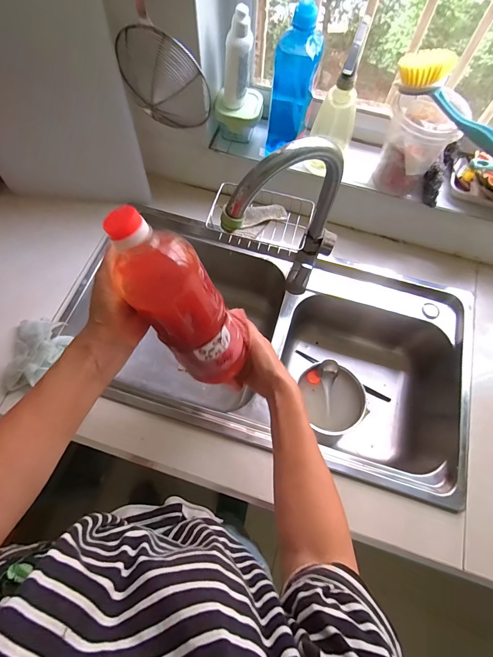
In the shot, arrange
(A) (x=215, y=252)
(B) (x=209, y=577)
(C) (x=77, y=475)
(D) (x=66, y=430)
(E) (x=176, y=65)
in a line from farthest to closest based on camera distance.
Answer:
(C) (x=77, y=475), (A) (x=215, y=252), (E) (x=176, y=65), (D) (x=66, y=430), (B) (x=209, y=577)

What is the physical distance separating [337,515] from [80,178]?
2.661ft

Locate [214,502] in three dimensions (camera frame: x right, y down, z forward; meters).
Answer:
(-0.115, 0.620, 1.162)

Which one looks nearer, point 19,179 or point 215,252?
point 19,179

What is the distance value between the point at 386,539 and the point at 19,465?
0.536 m

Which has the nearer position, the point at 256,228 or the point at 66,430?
the point at 66,430

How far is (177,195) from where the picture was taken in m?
0.763

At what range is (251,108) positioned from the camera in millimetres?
638

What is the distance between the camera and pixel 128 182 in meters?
0.731

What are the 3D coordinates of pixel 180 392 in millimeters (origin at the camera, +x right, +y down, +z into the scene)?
(-157, 152, 774)

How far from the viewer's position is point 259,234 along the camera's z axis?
24.21 inches

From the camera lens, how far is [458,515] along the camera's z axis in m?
0.526

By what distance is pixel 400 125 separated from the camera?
1.794 ft

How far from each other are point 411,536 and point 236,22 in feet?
2.850

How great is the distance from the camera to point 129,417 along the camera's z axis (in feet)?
1.843

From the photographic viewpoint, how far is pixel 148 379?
782 mm

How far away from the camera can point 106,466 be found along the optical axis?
1162 mm

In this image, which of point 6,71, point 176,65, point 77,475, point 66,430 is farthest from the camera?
point 77,475

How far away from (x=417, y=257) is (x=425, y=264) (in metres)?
0.022

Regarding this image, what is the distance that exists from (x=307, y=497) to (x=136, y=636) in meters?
0.194

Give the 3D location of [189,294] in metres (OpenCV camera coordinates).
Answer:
(-0.055, -0.033, 0.313)

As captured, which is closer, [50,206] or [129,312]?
[129,312]

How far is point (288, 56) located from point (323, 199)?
262mm
